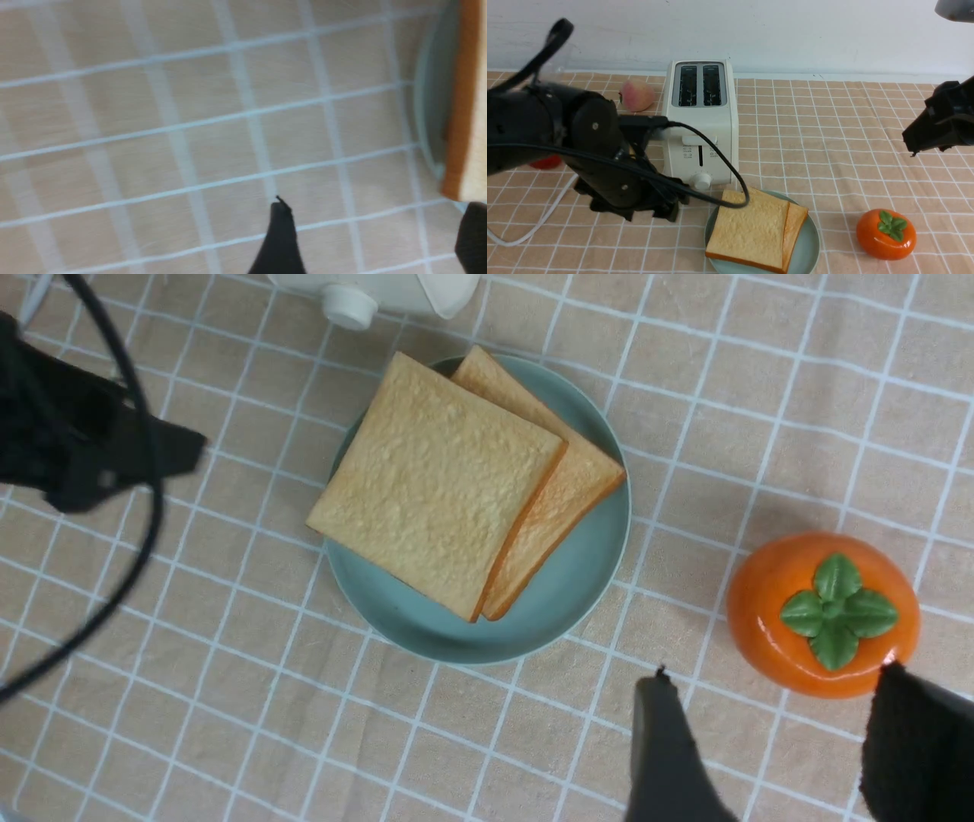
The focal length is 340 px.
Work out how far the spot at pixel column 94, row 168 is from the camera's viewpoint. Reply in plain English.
Somewhere near 199 mm.

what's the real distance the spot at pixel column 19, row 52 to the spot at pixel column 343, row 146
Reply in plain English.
About 190 mm, straight-line.

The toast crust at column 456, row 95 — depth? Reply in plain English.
It's 190 mm away.

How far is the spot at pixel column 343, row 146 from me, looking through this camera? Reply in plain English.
Roughly 216 mm.

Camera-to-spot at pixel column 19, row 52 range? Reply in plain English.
Roughly 180 mm from the viewpoint.

